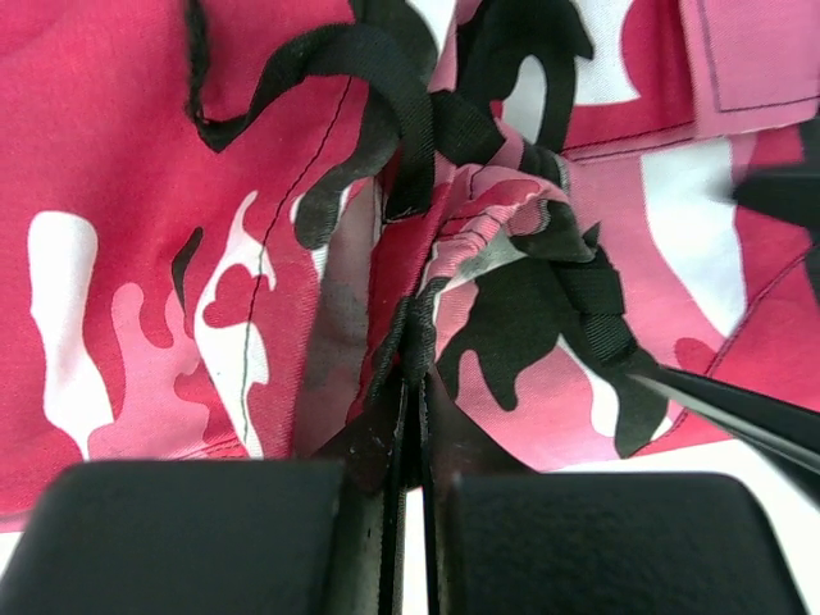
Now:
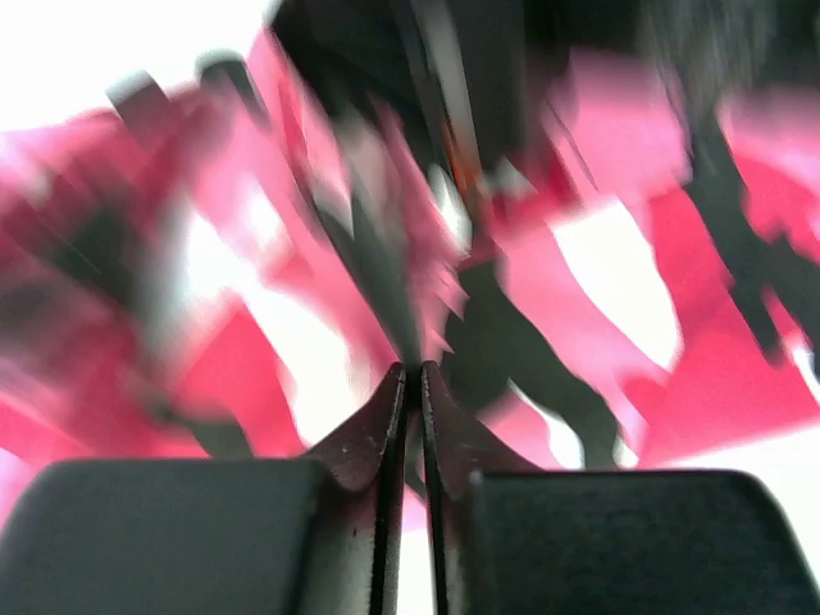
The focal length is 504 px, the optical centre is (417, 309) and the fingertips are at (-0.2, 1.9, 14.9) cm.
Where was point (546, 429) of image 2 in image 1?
[591, 398]
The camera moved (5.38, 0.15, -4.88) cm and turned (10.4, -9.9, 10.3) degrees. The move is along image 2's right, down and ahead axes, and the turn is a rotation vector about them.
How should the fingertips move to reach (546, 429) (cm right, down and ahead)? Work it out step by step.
Match in image 1: (591, 398)
Lens distortion: small
Corrected for the turn = (591, 398) rotated by (-10.4, 9.9, -10.3) degrees = (731, 462)
Shift in x = 731 - 546 = 185 px
Pixels from centre = 731 - 417 = 314 px
Depth = (focal length * move right - pixels from centre * move ahead) / shift = (504 * 5.38 - 314 * (-4.88)) / 185 = (2711.52 - (-1532.32)) / 185 = 4243.84 / 185 = 22.9 cm
Right of the camera = (x - centre x) * depth / focal length = (546 - 417) * 22.9 / 504 = 5.9 cm
Down from the camera = (y - centre y) * depth / focal length = (429 - 309) * 22.9 / 504 = 5.5 cm
Offset = (right, down, depth) - fingertips = (5.9, 5.5, 22.9) - (-0.2, 1.9, 14.9) = (6.1, 3.6, 8.0) cm
Is that point where the fingertips would close? no
